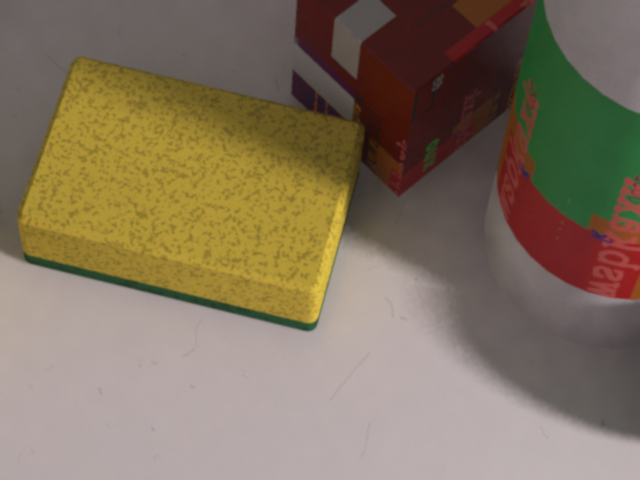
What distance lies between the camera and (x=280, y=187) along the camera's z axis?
0.729 m

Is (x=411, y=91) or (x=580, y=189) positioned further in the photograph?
(x=411, y=91)

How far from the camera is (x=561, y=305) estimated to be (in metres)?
0.725

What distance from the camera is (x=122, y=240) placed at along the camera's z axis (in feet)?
2.352

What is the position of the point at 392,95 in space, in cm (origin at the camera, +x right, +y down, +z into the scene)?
(2.5, -4.9, 71.7)

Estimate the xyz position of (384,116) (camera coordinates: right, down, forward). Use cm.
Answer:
(2.2, -4.3, 73.3)

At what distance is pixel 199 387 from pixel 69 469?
5.3 cm

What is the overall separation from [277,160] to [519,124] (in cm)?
9.9

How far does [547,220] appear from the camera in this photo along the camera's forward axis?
2.254 feet

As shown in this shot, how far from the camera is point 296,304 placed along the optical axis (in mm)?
723

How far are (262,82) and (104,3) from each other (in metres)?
0.069

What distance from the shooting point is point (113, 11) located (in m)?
0.799

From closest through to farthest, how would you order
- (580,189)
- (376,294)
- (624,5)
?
1. (624,5)
2. (580,189)
3. (376,294)

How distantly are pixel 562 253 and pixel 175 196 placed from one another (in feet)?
0.443

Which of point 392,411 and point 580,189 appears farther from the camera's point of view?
point 392,411

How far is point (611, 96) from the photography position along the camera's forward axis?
0.608m

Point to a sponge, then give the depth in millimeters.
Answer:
[191,193], 726 millimeters

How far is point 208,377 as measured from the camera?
73.2cm
